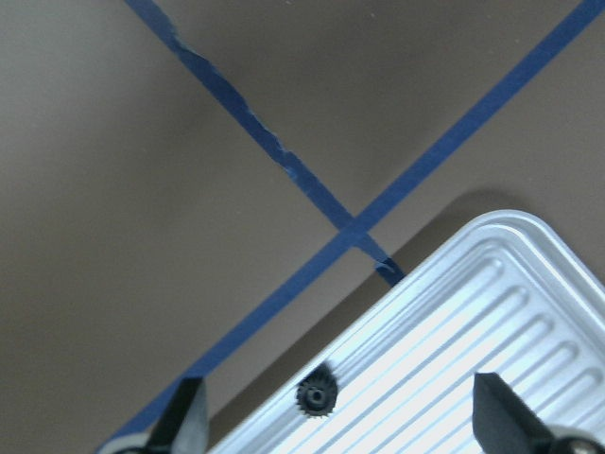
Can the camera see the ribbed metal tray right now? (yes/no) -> yes
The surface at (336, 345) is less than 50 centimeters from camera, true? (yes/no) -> yes
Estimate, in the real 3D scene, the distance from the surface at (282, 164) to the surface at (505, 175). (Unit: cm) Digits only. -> 11.0
